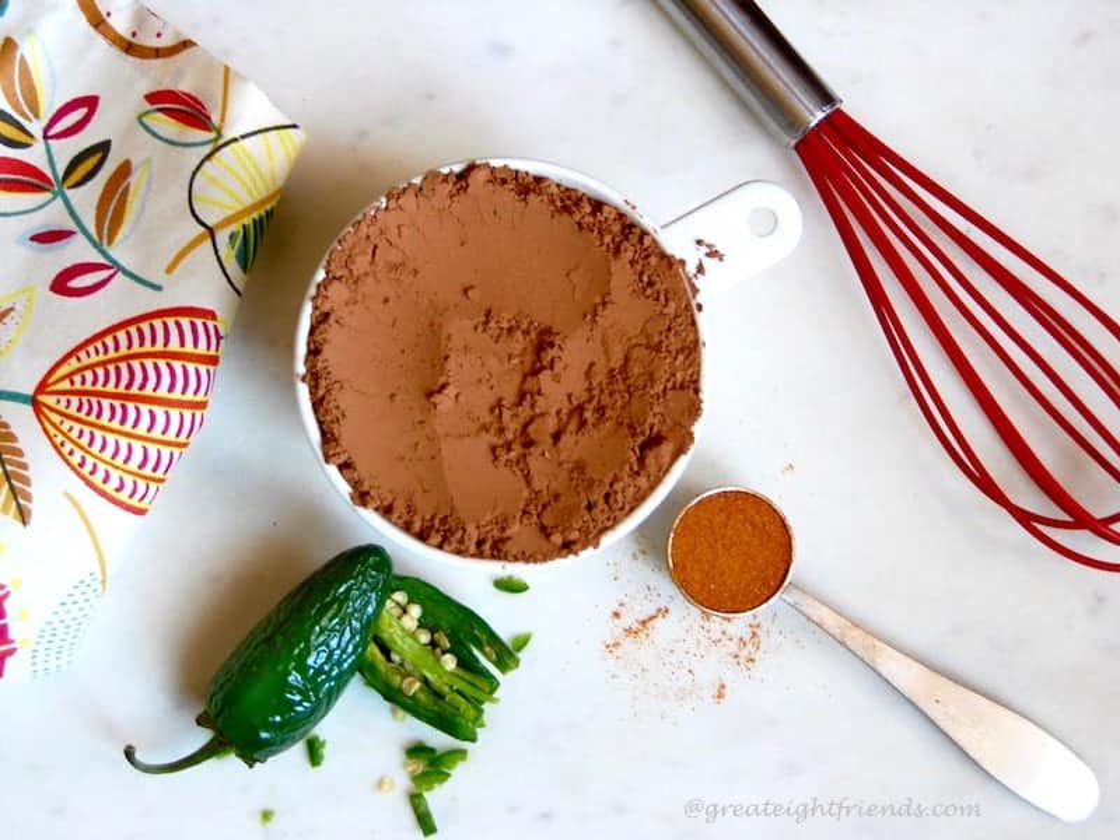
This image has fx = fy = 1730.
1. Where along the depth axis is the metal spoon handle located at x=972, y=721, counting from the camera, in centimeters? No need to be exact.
about 40cm
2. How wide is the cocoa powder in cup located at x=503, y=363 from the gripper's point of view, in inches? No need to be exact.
about 3in
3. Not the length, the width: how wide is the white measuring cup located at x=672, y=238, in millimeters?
about 75mm
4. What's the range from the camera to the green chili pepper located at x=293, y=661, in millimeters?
about 375mm
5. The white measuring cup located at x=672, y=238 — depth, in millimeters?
about 376mm
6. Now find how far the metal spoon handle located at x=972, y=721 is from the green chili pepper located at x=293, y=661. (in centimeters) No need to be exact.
about 16cm
